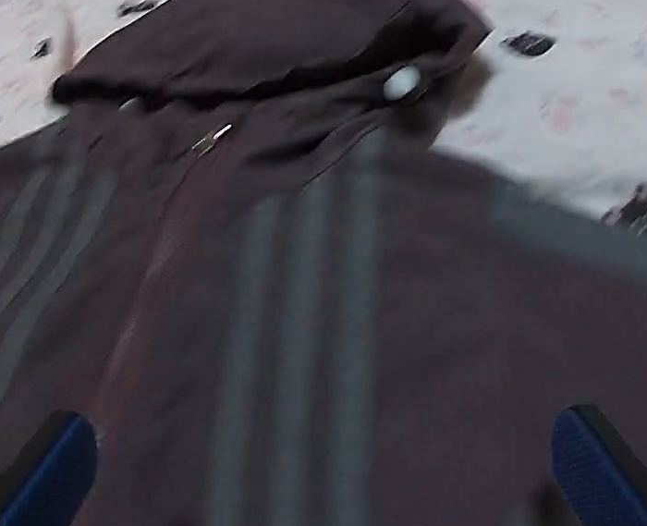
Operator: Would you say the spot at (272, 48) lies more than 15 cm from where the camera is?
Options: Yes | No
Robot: Yes
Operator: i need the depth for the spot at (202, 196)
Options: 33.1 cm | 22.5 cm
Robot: 22.5 cm
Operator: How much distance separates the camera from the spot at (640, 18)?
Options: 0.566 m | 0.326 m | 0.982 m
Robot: 0.326 m
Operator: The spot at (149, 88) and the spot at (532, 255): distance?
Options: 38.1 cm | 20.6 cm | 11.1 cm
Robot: 20.6 cm
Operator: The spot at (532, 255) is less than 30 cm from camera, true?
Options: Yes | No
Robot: Yes
